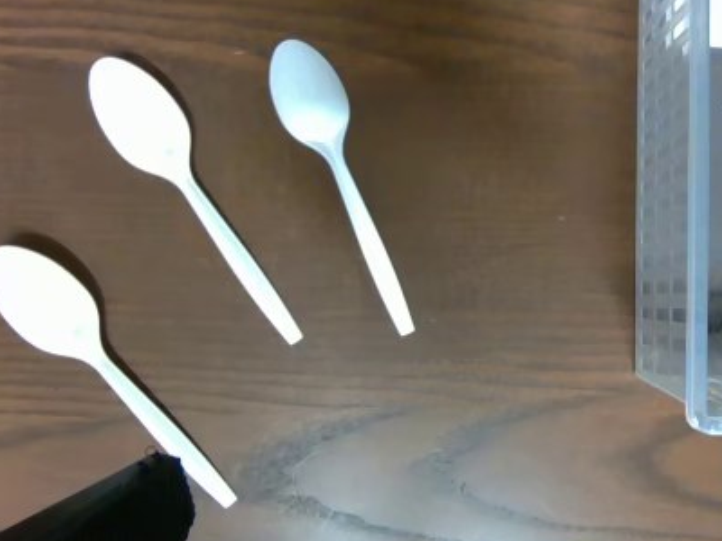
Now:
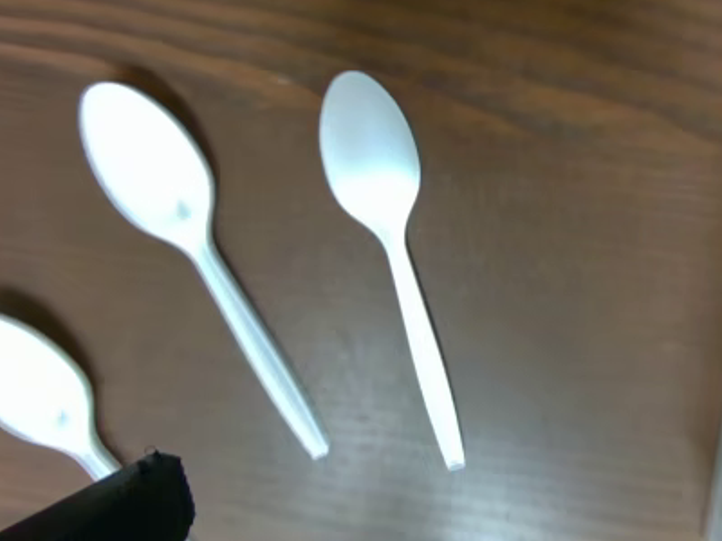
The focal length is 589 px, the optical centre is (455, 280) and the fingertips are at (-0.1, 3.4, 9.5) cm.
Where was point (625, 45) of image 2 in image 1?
[486, 2]
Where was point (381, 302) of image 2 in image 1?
[330, 209]
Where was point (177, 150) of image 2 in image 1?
[164, 105]
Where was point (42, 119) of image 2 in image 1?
[56, 100]
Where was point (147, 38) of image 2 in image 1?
[133, 33]
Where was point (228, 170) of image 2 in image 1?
[201, 121]
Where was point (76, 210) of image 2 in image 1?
[87, 165]
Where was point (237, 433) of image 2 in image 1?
[224, 335]
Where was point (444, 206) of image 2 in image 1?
[369, 128]
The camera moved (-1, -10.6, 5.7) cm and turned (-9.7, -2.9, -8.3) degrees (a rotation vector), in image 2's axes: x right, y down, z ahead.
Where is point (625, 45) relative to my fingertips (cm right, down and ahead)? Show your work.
Same point in image 1: (486, 2)
Lens distortion: small
Without the rotation = (486, 2) rotated by (9.7, 2.9, 8.3) degrees = (573, -123)
Parallax in y = -123 − 45 = -168 px
Pixels from centre = -123 − 280 = -403 px
Depth = (focal length × move down − pixels from centre × move ahead) / parallax = (589 × (-10.6) − (-403) × 5.7) / (-168) = (-6243.4 − (-2297.1)) / (-168) = -3946.3 / (-168) = 23.5 cm
Right of the camera = (x − centre x) × depth / focal length = (625 − 455) × 23.5 / 589 = 6.8 cm
Down from the camera = (y − centre y) × depth / focal length = (45 − 280) × 23.5 / 589 = -9.4 cm
From the fingertips = (right, down, depth) − fingertips = (6.8, -9.4, 23.5) − (-0.1, 3.4, 9.5) = (6.9, -12.8, 14.0) cm
Would closing now pinch that exact spot? no
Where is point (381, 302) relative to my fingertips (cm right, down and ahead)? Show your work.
Same point in image 1: (330, 209)
Lens distortion: small
Without the rotation = (330, 209) rotated by (9.7, 2.9, 8.3) degrees = (376, 90)
Parallax in y = 90 − 302 = -212 px
Pixels from centre = 90 − 280 = -190 px
Depth = (focal length × move down − pixels from centre × move ahead) / parallax = (589 × (-10.6) − (-190) × 5.7) / (-212) = (-6243.4 − (-1083)) / (-212) = -5160.4 / (-212) = 24.3 cm
Right of the camera = (x − centre x) × depth / focal length = (381 − 455) × 24.3 / 589 = -3.1 cm
Down from the camera = (y − centre y) × depth / focal length = (302 − 280) × 24.3 / 589 = 0.9 cm
From the fingertips = (right, down, depth) − fingertips = (-3.1, 0.9, 24.3) − (-0.1, 3.4, 9.5) = (-3.0, -2.5, 14.8) cm
Would closing now pinch that exact spot? no
